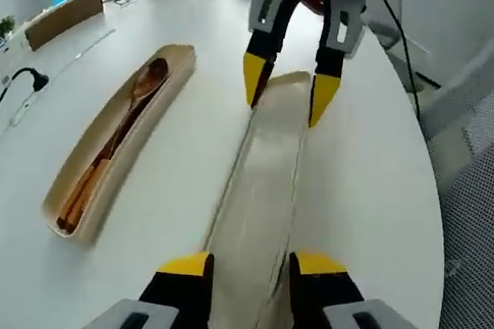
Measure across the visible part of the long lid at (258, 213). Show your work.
True size: about 5.1 cm
Opposite edges: (221, 203), (293, 223)
Size in the image = sqrt((293 - 221)^2 + (223 - 203)^2) = 75 px
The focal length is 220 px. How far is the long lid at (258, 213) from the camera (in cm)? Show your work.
Depth = focal length * true size / size in the image = 220 * 5.1 / 75 = 15.0 cm
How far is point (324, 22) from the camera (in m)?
0.146
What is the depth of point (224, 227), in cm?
13.5
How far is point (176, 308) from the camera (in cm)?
5.6
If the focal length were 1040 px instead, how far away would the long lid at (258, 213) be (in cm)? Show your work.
Depth = focal length * true size / size in the image = 1040 * 5.1 / 75 = 70.7 cm
